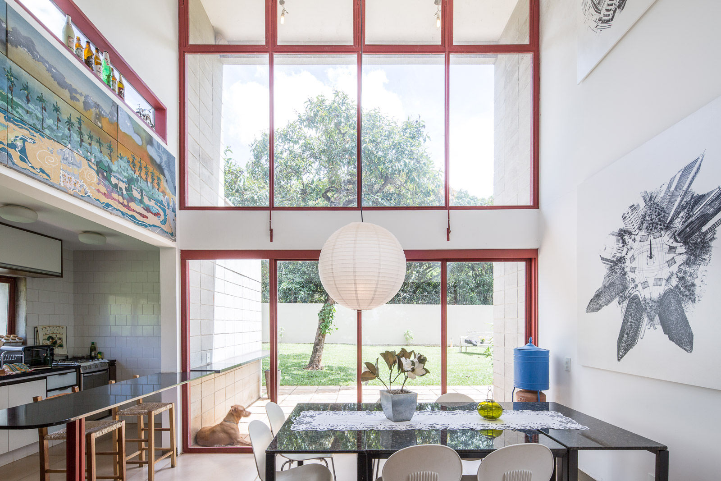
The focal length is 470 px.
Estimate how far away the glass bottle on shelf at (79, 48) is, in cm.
327.0
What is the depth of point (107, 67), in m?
3.609
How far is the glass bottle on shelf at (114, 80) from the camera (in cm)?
373.0
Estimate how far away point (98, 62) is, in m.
3.508
